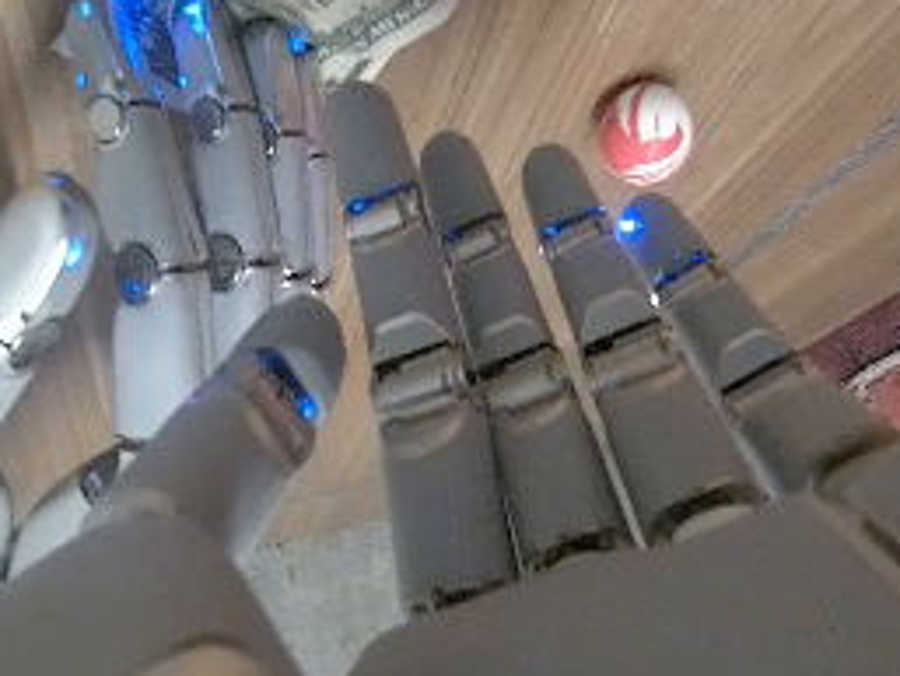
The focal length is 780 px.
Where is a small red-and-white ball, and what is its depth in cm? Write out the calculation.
Position in the image: (646, 117)
Endpoints: (604, 133), (691, 133)
Size in pixels = 691 − 604 = 87 px
True size ≈ 2.9 cm
Depth = focal length × true size ÷ size in pixels = 780 × 2.9 ÷ 87 = 26.0 cm
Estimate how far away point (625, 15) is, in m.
0.242
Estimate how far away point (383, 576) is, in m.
0.934
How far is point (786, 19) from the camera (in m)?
0.268
